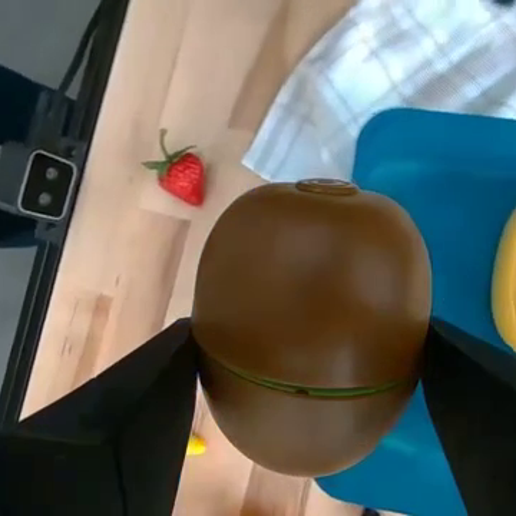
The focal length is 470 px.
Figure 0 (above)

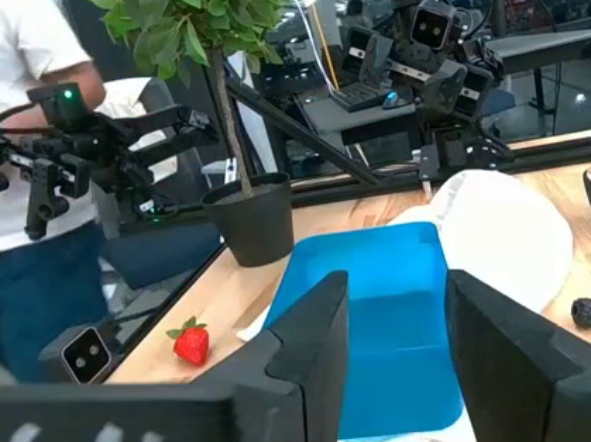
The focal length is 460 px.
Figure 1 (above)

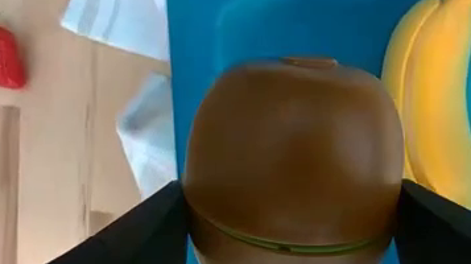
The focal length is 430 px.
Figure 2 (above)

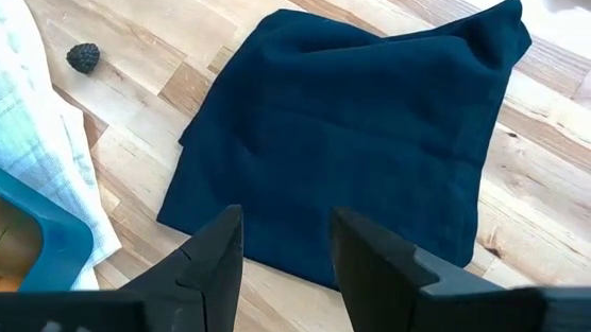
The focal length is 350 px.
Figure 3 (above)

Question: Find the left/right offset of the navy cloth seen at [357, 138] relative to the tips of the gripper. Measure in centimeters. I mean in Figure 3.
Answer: 6.4 cm right

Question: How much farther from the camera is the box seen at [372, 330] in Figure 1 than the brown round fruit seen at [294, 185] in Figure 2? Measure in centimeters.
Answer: 30.4 cm

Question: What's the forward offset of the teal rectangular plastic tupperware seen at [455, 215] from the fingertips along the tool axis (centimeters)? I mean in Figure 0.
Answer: 17.3 cm

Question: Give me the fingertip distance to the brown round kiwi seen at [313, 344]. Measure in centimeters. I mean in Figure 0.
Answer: 2.6 cm

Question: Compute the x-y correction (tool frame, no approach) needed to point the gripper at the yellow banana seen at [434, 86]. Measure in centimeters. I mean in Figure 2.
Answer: 6.2 cm right and 1.0 cm up

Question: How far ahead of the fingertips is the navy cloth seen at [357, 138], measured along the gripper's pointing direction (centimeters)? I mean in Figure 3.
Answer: 15.2 cm

